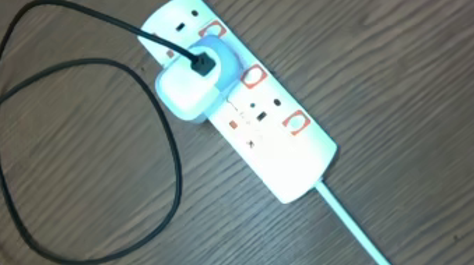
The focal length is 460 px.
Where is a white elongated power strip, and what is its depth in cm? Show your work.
Position in the image: (260, 119)
Opposite edges: (273, 191), (332, 139)
Size in pixels = sqrt((332 - 273)**2 + (191 - 139)**2) = 79 px
Physical size ~ 6.4 cm
Distance = focal length * physical size / size in pixels = 460 * 6.4 / 79 = 37.3 cm
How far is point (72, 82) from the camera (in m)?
0.454
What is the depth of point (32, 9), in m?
0.466
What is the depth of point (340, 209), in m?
0.381
